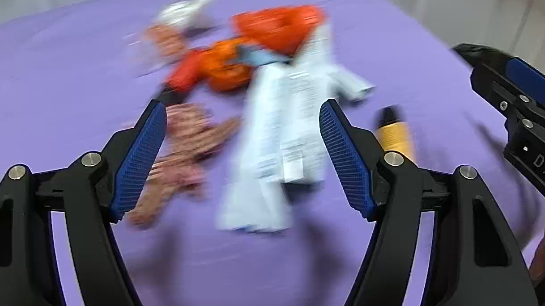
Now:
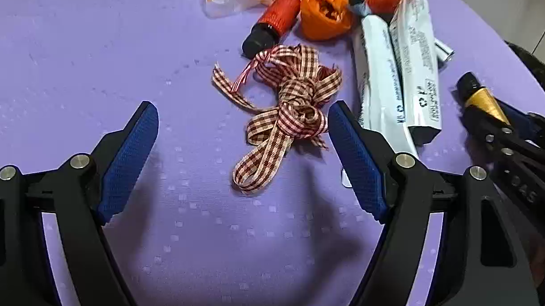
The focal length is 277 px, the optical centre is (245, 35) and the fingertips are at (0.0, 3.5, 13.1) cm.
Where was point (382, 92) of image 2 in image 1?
[255, 147]
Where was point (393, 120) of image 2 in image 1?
[257, 176]
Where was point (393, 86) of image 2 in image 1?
[268, 140]
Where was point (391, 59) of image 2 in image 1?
[276, 110]
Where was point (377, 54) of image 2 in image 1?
[260, 107]
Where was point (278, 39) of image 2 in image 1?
[181, 96]
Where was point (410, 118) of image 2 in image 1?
[280, 171]
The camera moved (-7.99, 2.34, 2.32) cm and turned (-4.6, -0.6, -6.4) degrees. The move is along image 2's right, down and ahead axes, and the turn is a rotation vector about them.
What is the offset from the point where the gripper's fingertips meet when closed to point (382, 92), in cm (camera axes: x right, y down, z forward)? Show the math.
In image 1: (255, 147)
Lens distortion: too large to triangulate
Estimated depth ≈ 14.3 cm
Right of the camera ≈ 7.9 cm
Down from the camera ≈ 3.3 cm
From the fingertips = (right, down, depth) - fingertips = (7.9, 3.3, 14.3) - (0.0, 3.5, 13.1) = (7.9, -0.2, 1.2) cm
Would closing now pinch that exact spot? no
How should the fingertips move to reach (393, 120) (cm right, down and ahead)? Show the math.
In image 1: (257, 176)
Lens distortion: too large to triangulate
Estimated depth ≈ 13.0 cm
Right of the camera ≈ 8.1 cm
Down from the camera ≈ 4.6 cm
From the fingertips = (right, down, depth) - fingertips = (8.1, 4.6, 13.0) - (0.0, 3.5, 13.1) = (8.1, 1.1, -0.1) cm
Would closing now pinch that exact spot? no
